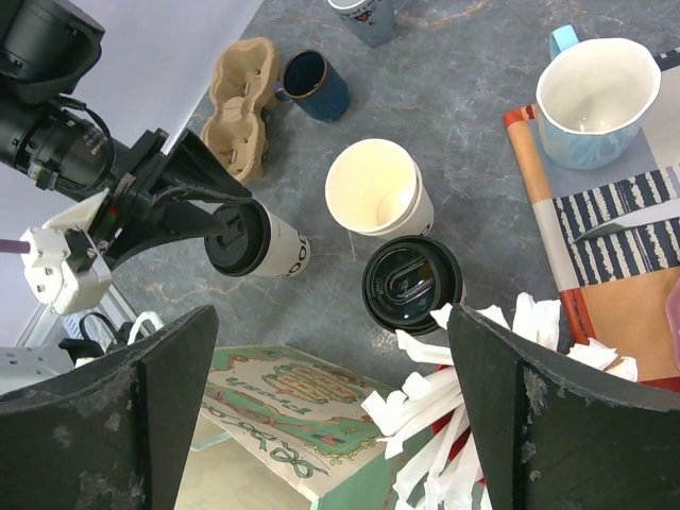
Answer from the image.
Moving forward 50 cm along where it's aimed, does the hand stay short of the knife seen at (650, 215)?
No
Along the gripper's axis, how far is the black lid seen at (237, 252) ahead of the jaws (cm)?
20.6 cm
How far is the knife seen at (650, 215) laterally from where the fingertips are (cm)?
Right: 29.5 cm
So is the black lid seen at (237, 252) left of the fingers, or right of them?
Left
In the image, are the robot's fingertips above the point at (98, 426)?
Yes
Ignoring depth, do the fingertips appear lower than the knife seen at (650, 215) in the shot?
Yes
